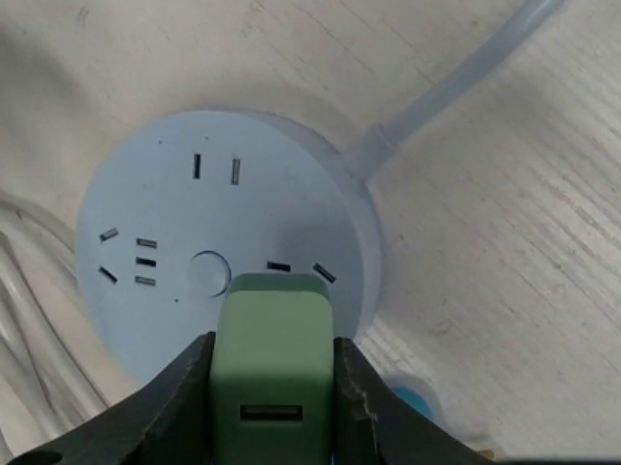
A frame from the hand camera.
| pixel (488, 320) depth estimate | 19 cm. |
| pixel (196, 162) depth estimate | 18 cm. |
| dist pixel (497, 239) to pixel (419, 201) | 3 cm. |
